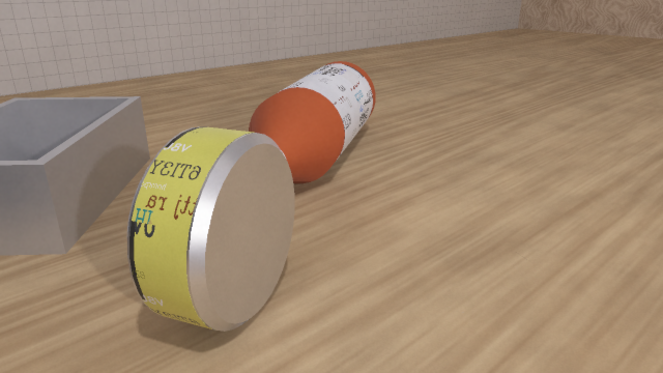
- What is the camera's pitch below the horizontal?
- 23°
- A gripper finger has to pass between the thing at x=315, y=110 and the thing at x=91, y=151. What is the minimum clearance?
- 92 mm
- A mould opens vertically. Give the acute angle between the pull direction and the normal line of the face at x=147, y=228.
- 68°
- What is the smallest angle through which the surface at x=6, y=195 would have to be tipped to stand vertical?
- 0°
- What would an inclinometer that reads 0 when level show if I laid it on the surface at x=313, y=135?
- 67°
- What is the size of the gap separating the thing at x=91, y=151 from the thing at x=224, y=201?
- 95 mm
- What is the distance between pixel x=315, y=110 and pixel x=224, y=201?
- 168 mm
